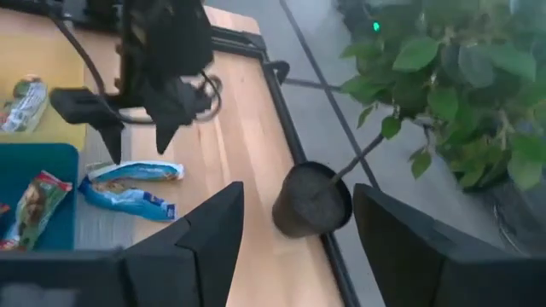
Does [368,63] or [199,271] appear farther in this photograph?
[368,63]

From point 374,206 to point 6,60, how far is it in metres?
0.56

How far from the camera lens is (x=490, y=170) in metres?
0.24

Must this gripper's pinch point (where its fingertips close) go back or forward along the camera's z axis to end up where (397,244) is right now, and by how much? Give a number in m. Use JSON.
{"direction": "back", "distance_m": 0.035}

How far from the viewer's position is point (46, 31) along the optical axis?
0.49 m

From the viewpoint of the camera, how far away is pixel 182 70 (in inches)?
10.65

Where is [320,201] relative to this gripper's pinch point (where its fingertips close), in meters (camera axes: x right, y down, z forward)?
(0.064, 0.059, 0.318)

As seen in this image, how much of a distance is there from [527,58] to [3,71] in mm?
620

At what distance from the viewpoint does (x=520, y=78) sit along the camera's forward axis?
0.572ft

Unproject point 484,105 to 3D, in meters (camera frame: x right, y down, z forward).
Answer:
(0.159, -0.035, 0.204)

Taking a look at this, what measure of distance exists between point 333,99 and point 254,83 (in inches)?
66.92

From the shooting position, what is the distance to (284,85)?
6.757 feet

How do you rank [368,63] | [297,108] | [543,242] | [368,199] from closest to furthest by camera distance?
[368,199], [368,63], [297,108], [543,242]

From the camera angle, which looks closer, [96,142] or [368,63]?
[368,63]

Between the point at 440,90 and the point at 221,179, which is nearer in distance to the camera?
the point at 440,90

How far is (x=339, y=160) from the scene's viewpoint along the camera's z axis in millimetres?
1867

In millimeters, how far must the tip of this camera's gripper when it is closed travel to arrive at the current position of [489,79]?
147

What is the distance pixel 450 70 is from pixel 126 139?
0.45 metres

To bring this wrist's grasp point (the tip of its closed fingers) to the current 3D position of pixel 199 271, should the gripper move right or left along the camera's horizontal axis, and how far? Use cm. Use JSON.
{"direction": "left", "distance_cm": 2.7}

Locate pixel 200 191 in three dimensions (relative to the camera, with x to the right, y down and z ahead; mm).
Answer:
(-118, 65, 452)

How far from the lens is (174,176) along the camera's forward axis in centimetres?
43.6

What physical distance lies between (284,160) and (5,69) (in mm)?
479

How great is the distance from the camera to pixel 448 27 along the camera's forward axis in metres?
0.18

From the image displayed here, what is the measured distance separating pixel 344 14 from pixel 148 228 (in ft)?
11.50

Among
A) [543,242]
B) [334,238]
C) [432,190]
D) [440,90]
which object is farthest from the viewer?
[543,242]

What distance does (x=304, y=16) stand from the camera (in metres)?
2.87

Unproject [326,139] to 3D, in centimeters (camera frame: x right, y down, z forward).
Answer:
(38.0, -8.7, 193.1)
